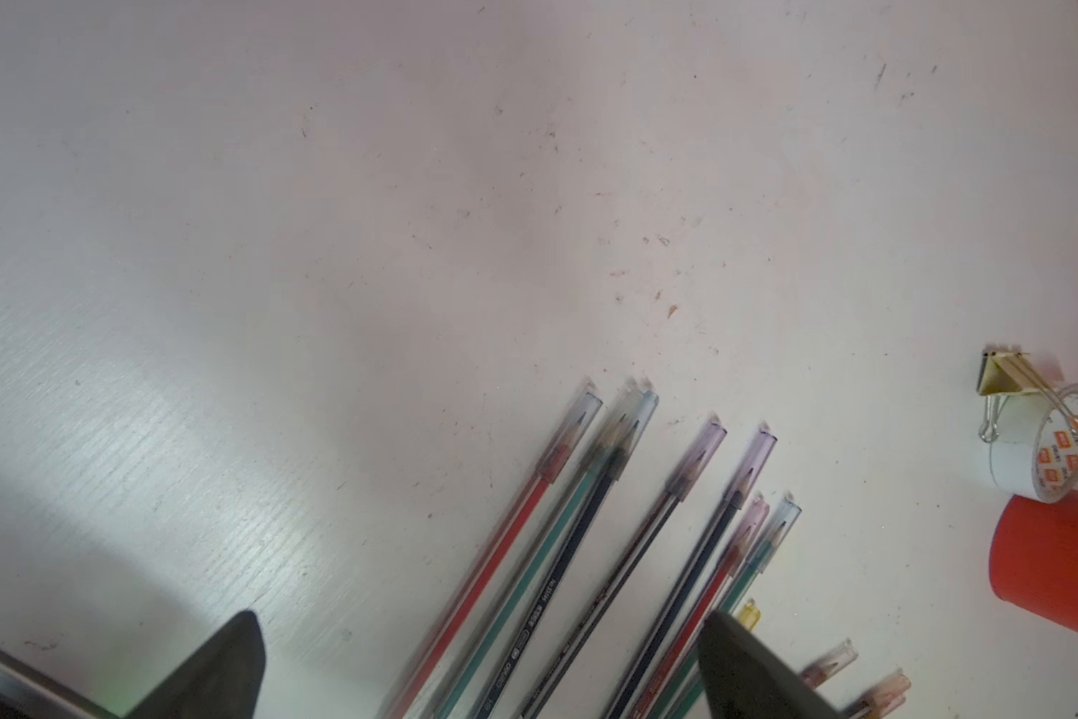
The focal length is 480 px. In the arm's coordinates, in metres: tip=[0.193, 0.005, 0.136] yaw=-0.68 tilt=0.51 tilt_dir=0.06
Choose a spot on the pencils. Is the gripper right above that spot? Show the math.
Pencils: pixel (553, 579)
Where the gripper would land: (369, 452)
Gap right in the image ≈ 0.090 m
Gap up in the image ≈ -0.072 m
Image right, in the arm's axes = (cos(yaw), sin(yaw)) = (cos(-0.68), sin(-0.68)) = (0.778, -0.629)
Image up, in the arm's axes = (-sin(yaw), cos(yaw)) = (0.629, 0.778)
Move = gap right * image right + gap up * image up = 0.090 * (0.778, -0.629) + (-0.072) * (0.629, 0.778) = (0.025, -0.113) m
Goal = tip + move = (0.193, 0.005) + (0.025, -0.113) = (0.218, -0.108) m
Length of the move = sqrt(0.025^2 + (-0.113)^2) = 0.116 m
Lined up (within 0.02 m)? 0.116 >= 0.02, so no
